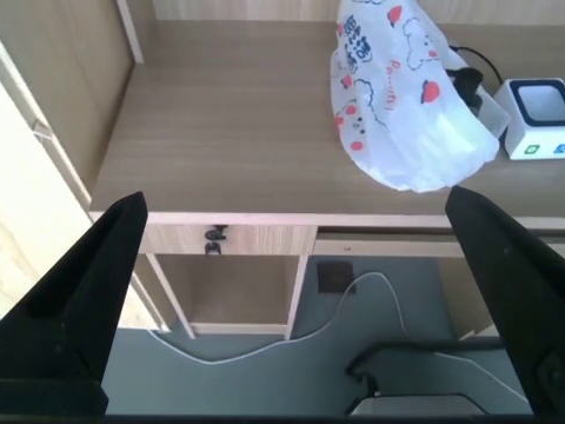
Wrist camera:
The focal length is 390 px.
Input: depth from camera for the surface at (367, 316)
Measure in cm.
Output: 117.0 cm.
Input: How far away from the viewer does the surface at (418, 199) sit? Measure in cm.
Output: 54.2 cm.
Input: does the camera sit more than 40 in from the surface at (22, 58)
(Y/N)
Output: N.
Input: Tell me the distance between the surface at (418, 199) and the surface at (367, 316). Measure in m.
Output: 0.711 m.
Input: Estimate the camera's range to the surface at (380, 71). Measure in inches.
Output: 21.2 in.
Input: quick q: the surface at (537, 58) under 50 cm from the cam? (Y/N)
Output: N.
